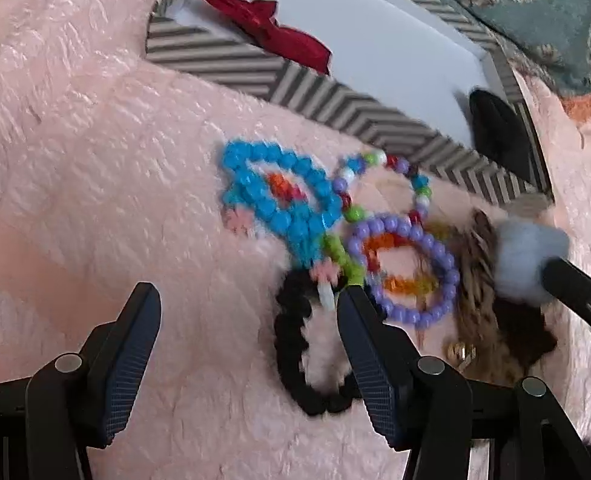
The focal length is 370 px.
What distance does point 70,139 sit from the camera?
15.1 cm

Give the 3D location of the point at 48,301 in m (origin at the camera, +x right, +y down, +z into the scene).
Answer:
(-0.098, 0.027, 0.125)

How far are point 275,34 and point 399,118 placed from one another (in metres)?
0.094

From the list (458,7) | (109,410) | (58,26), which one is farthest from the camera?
(458,7)

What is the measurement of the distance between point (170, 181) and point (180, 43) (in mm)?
79

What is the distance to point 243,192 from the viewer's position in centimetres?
16.9

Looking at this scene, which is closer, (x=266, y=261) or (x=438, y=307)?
(x=266, y=261)

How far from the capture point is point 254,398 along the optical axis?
0.146m

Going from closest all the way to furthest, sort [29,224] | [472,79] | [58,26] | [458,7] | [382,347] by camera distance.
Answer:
[382,347] → [29,224] → [58,26] → [472,79] → [458,7]

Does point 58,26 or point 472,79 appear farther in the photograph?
point 472,79

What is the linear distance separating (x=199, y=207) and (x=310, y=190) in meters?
0.061

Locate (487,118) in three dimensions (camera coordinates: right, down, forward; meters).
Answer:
(0.170, -0.100, 0.283)

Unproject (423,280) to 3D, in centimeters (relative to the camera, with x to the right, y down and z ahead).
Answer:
(7.3, 2.4, 20.4)

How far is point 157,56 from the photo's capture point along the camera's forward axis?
0.605 ft

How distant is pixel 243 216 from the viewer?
0.171 meters

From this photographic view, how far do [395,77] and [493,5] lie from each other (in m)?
0.282

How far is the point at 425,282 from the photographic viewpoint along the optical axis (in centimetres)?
20.5

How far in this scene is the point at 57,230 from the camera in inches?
5.34

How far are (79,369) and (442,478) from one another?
2.99 inches

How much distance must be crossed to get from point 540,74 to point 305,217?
46.4 centimetres

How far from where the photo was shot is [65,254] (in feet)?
0.440

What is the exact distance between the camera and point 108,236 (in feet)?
0.475
